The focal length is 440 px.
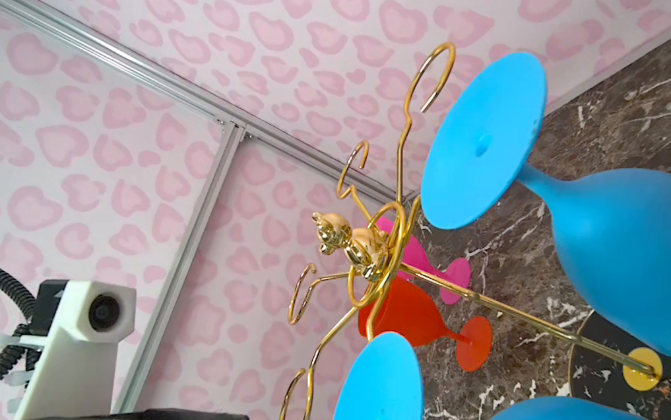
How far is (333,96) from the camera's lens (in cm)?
83.3

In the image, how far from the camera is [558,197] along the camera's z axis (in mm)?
198

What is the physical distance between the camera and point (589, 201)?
0.20 m

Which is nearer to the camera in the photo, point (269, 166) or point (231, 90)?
point (231, 90)

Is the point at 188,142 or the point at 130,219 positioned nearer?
the point at 130,219

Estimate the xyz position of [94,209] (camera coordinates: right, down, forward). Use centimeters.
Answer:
(-41.5, 0.4, 82.9)

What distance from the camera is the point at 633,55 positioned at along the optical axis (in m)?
0.54

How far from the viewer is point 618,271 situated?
19.2 centimetres

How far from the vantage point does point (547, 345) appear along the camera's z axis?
1.565 feet

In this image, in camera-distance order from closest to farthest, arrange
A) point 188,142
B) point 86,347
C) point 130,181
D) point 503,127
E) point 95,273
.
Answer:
point 503,127, point 86,347, point 95,273, point 130,181, point 188,142

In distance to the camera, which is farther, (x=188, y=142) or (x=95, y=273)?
(x=188, y=142)

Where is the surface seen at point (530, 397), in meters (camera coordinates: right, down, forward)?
(0.225, 0.201, 0.473)

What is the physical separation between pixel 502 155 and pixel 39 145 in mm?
867

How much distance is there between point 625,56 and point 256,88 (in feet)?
2.02

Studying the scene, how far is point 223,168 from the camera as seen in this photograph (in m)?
0.91

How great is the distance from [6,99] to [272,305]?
0.55 meters

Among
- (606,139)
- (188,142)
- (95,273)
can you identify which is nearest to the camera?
(606,139)

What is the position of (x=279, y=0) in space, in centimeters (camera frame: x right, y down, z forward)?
(-7.8, -28.6, 69.5)

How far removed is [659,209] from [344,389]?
168 millimetres

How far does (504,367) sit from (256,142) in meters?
0.67

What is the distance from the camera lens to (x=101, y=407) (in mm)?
263

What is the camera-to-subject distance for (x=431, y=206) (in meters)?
0.20

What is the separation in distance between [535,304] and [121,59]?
0.82 m
